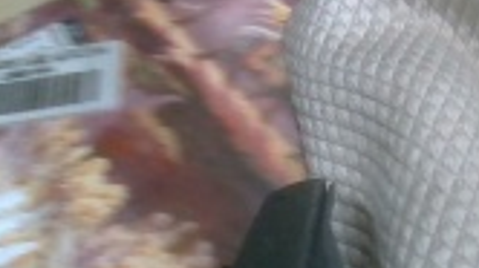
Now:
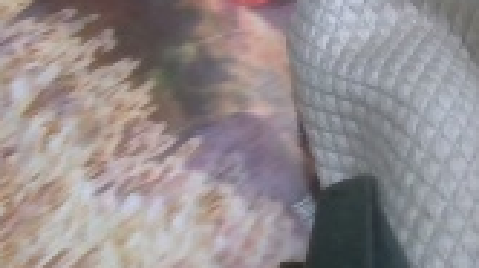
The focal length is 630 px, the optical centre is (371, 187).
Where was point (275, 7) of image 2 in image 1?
hidden
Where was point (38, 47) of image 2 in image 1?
[127, 263]
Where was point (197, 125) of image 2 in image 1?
out of view
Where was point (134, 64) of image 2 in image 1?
out of view
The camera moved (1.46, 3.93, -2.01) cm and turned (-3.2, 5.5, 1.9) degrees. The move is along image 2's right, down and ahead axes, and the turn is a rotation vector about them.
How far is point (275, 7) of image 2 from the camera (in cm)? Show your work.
Same point in image 1: hidden, so can't triangulate
Depth by eye: about 14.0 cm
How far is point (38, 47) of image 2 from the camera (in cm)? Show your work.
Same point in image 1: (127, 263)
Lens distortion: small
Corrected for the turn = (127, 263) rotated by (3.2, -5.5, -1.9) degrees = (58, 239)
Shift in y = 239 - 47 = 192 px
Pixels from centre = 239 - 187 = 52 px
Depth = (focal length * move down - pixels from centre * move ahead) / shift = (630 * 3.93 - 52 * (-2.01)) / 192 = (2475.9 - (-104.52)) / 192 = 2580.42 / 192 = 13.4 cm
